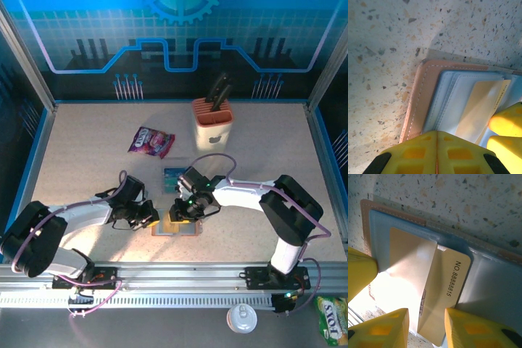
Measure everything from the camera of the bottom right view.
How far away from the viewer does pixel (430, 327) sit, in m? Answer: around 0.108 m
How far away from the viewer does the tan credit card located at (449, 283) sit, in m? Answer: around 0.083 m
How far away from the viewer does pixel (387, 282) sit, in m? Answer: around 0.118 m
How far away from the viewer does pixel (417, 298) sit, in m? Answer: around 0.104 m
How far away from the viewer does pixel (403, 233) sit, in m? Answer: around 0.088 m
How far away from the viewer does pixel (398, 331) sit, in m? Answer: around 0.062 m
